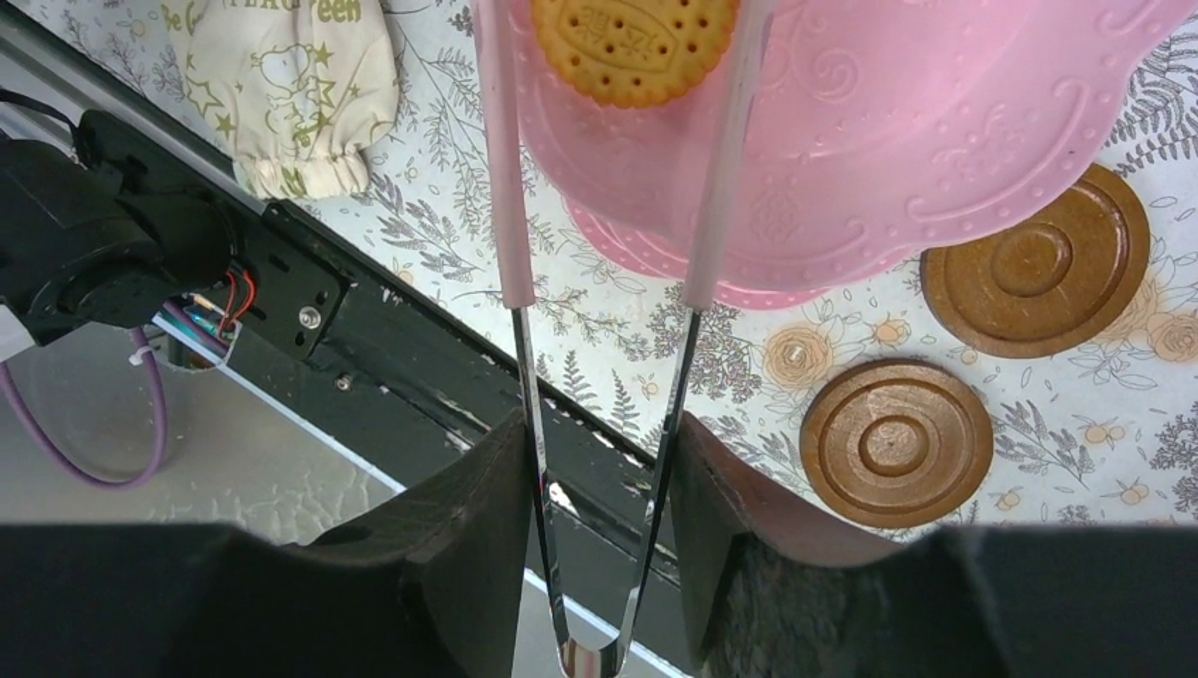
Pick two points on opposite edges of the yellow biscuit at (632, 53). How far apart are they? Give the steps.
Physical span ≈ 4.0 cm
Opposite edges: (546, 53), (721, 53)
Span in the image = 721 - 546 = 175 px
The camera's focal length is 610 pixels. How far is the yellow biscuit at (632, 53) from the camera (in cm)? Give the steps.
Distance from the camera = focal length * physical span / span in the image = 610 * 4.0 / 175 = 13.9 cm
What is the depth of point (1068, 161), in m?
0.13
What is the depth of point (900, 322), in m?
0.35
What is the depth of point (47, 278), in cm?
26.5
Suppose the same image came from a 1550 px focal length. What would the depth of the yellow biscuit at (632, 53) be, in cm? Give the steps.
Distance from the camera = focal length * physical span / span in the image = 1550 * 4.0 / 175 = 35.4 cm
